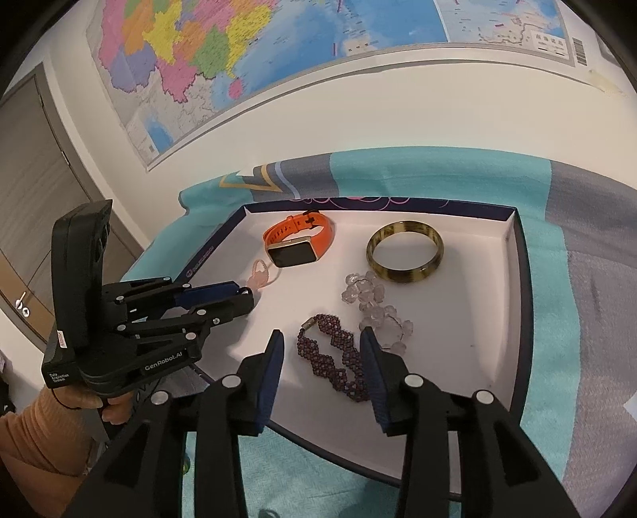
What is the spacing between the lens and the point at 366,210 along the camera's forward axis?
0.701 ft

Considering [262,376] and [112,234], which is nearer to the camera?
[262,376]

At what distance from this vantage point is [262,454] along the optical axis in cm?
11.9

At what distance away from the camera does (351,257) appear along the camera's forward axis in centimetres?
20.3

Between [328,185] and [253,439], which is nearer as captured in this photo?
[253,439]

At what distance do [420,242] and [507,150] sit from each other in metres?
0.15

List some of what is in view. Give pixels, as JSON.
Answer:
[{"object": "purple beaded bracelet", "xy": [332, 356]}, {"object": "coloured wall map", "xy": [278, 51]}]

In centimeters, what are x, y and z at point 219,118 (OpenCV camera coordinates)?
(-16.4, -25.6, 31.3)

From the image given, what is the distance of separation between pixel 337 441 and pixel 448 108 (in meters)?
0.29

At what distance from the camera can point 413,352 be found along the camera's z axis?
0.436 ft

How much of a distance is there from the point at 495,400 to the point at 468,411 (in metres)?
0.01

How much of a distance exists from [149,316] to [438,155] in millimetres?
320

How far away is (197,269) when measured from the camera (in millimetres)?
252

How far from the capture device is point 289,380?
0.487 ft

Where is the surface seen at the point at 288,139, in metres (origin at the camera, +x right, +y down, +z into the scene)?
(-0.043, -0.188, 0.297)

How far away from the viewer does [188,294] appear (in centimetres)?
18.5

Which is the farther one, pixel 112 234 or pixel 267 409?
pixel 112 234

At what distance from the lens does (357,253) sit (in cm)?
20.4
